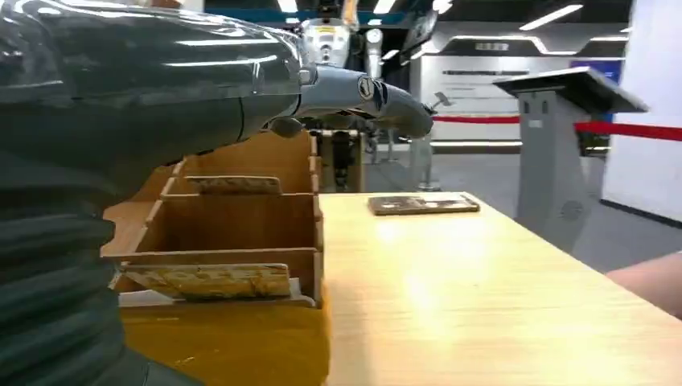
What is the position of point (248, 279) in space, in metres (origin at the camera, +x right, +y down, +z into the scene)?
(-0.035, 0.030, 0.124)

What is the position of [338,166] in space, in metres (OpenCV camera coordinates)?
(-0.050, -0.189, 2.268)

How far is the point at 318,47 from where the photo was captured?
75.08 inches

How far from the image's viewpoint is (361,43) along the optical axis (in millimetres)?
2011

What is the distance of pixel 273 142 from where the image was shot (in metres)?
0.285

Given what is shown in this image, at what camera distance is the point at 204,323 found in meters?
0.154

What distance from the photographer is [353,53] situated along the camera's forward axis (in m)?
2.014

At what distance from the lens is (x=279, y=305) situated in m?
0.156

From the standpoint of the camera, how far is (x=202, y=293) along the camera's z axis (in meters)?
0.146

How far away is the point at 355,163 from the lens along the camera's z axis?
2.289 metres

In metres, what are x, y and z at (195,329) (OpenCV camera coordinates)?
(-0.068, 0.061, 0.155)

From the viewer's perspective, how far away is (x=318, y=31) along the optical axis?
6.215 feet

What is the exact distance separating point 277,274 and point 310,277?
68 millimetres
